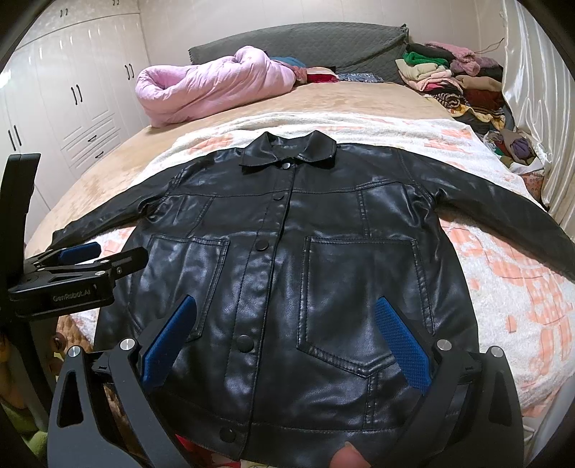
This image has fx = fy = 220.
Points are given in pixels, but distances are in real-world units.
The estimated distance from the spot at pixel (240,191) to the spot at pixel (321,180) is 5.3 inches.
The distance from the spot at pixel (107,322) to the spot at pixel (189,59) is 105.3 inches.
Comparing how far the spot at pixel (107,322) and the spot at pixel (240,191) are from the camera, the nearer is the spot at pixel (107,322).
